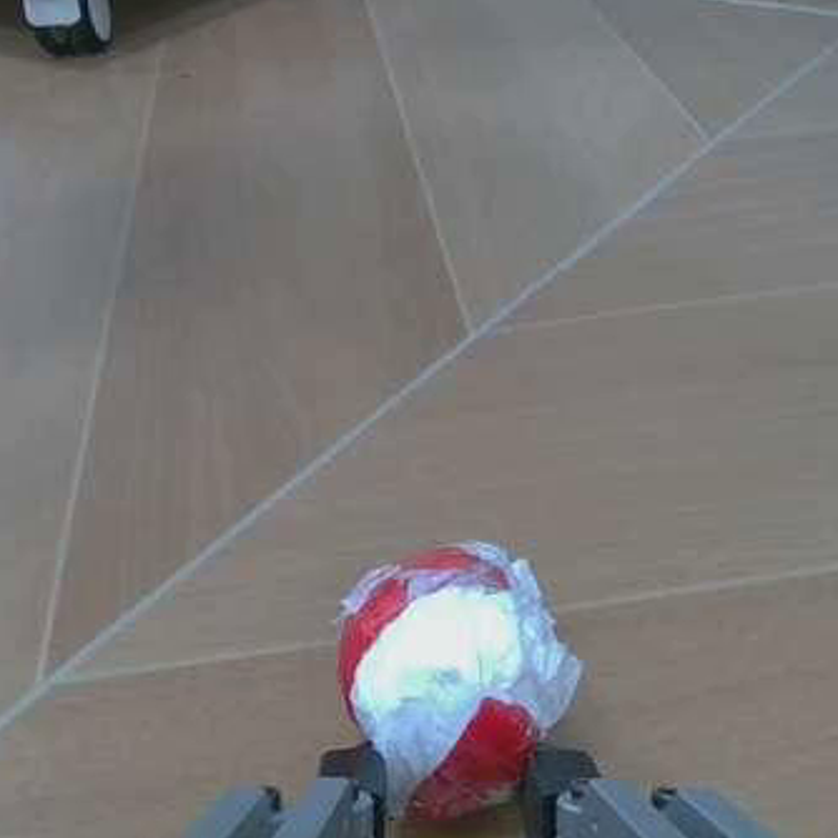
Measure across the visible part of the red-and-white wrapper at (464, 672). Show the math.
Real size: about 4.5 cm
Edge pixels: (354, 726), (554, 629)
Size in pixels = sqrt((554 - 354)^2 + (726 - 629)^2) = 222 px
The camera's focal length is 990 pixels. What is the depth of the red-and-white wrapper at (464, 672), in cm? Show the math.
Distance = focal length * real size / size in pixels = 990 * 4.5 / 222 = 20.1 cm
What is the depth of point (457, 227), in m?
0.429
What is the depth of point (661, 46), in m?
0.565
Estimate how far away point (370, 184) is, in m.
0.468
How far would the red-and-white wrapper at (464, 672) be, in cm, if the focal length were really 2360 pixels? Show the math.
Distance = focal length * real size / size in pixels = 2360 * 4.5 / 222 = 47.8 cm
